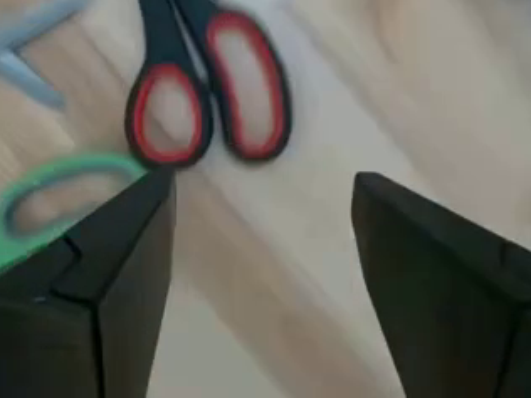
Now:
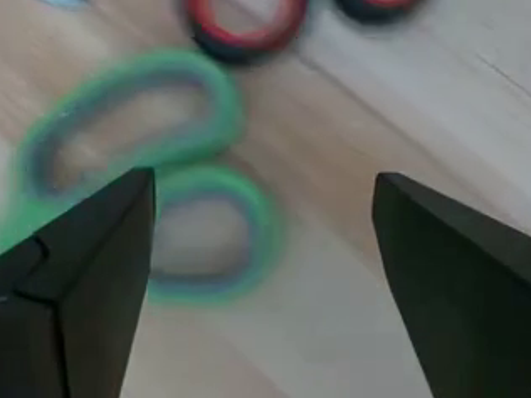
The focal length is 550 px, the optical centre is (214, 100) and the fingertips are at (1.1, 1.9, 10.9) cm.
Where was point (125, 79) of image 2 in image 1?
[82, 166]
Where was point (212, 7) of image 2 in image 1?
[148, 129]
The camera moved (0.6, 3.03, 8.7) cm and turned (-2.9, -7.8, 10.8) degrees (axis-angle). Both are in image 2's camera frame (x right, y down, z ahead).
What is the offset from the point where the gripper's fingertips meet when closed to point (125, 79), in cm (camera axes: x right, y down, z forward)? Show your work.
Same point in image 1: (82, 166)
Lens distortion: small
Corrected for the turn = (82, 166) rotated by (2.9, 7.8, -10.8) degrees = (171, 153)
Disparity in y = 153 − 79 = 74 px
Pixels from centre = 153 − 100 = 53 px
Depth = (focal length × move down − pixels from centre × move ahead) / disparity = (550 × 3.03 − 53 × 8.7) / 74 = (1666.5 − 461.1) / 74 = 1205.4 / 74 = 16.3 cm
Right of the camera = (x − centre x) × depth / focal length = (125 − 214) × 16.3 / 550 = -2.6 cm
Down from the camera = (y − centre y) × depth / focal length = (79 − 100) × 16.3 / 550 = -0.6 cm
From the fingertips = (right, down, depth) − fingertips = (-2.6, -0.6, 16.3) − (1.1, 1.9, 10.9) = (-3.7, -2.5, 5.4) cm
Would closing now pinch that exact spot? no
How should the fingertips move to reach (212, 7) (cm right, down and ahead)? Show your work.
Same point in image 1: (148, 129)
Lens distortion: small
Corrected for the turn = (148, 129) rotated by (2.9, 7.8, -10.8) degrees = (227, 106)
Disparity in y = 106 − 7 = 99 px
Pixels from centre = 106 − 100 = 6 px
Depth = (focal length × move down − pixels from centre × move ahead) / disparity = (550 × 3.03 − 6 × 8.7) / 99 = (1666.5 − 52.2) / 99 = 1614.3 / 99 = 16.3 cm
Right of the camera = (x − centre x) × depth / focal length = (212 − 214) × 16.3 / 550 = -0.1 cm
Down from the camera = (y − centre y) × depth / focal length = (7 − 100) × 16.3 / 550 = -2.8 cm
From the fingertips = (right, down, depth) − fingertips = (-0.1, -2.8, 16.3) − (1.1, 1.9, 10.9) = (-1.2, -4.7, 5.4) cm
Would closing now pinch that exact spot? no
